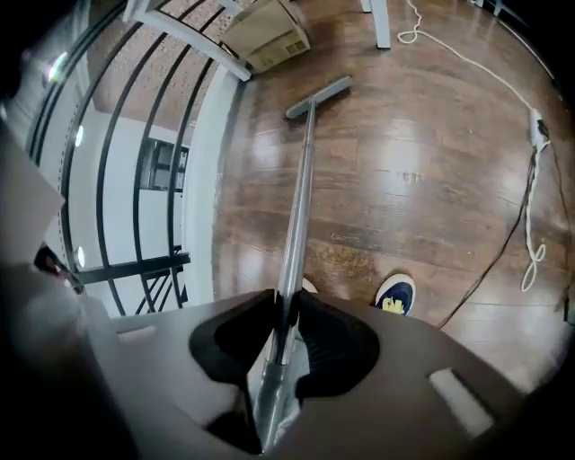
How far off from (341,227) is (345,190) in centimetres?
11.4

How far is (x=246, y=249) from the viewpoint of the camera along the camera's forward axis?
0.624 meters

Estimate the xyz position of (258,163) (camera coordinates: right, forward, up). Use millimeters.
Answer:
(-121, 540, 281)

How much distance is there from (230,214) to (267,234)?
26.0cm

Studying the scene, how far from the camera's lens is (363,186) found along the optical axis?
0.350 m

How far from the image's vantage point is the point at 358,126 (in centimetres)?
33.1

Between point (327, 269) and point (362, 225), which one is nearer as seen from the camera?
point (362, 225)

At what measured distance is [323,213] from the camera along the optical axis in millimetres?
421

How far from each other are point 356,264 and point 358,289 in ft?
0.280

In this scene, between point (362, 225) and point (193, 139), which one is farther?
point (193, 139)

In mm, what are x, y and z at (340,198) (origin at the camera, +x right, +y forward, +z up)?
(162, 390, 93)

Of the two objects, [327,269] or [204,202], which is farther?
[204,202]

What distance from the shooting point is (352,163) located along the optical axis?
1.175ft

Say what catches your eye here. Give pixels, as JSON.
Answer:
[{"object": "broom", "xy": [301, 189]}, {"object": "wooden floor", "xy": [422, 179]}]

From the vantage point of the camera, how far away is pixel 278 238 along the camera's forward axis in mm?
521

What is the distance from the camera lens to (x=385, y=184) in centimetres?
31.7

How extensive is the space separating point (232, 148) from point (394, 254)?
2.702 feet

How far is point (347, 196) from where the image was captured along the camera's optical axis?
37.8cm
